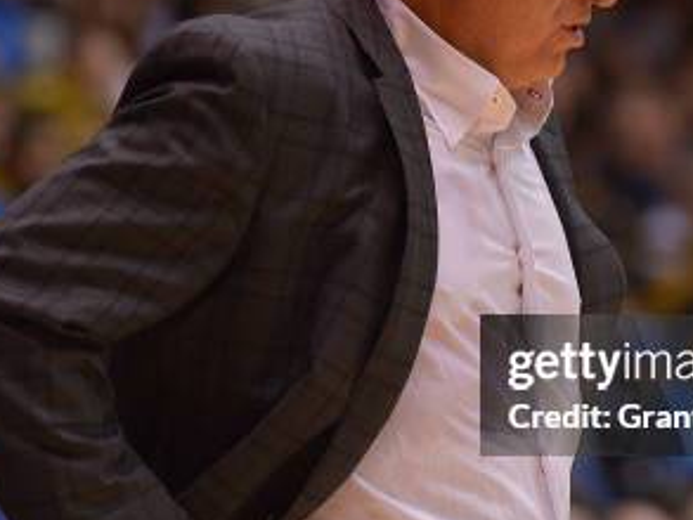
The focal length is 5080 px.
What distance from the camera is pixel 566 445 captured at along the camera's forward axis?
4.41 m

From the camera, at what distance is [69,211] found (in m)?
3.98

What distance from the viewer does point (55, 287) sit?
12.9ft

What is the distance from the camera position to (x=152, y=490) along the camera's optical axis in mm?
3939

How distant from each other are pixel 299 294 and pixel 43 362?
0.30 metres

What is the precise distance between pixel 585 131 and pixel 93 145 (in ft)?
42.9

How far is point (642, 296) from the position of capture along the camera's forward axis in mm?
14157

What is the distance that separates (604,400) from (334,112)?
606 millimetres

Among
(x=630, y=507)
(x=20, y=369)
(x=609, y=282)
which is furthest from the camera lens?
(x=630, y=507)

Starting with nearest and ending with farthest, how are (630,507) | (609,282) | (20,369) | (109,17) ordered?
1. (20,369)
2. (609,282)
3. (630,507)
4. (109,17)

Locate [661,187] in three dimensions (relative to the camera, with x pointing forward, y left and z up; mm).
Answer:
(16857, -1043, 239)

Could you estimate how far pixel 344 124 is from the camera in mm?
4167

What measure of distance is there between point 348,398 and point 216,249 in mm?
174

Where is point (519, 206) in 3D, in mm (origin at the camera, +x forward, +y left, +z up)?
(4379, -149, 46)

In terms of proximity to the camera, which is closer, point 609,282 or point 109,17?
point 609,282

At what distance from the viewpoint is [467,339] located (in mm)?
4223

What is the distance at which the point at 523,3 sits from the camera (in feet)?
14.2

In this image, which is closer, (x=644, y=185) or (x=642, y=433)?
(x=642, y=433)

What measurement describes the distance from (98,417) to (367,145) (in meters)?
0.40

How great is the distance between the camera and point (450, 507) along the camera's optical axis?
13.7 feet

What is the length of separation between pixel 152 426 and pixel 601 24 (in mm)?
15948

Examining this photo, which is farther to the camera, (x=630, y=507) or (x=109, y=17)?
(x=109, y=17)

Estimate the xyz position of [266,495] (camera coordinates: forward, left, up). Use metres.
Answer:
(4.13, 0.07, -0.19)
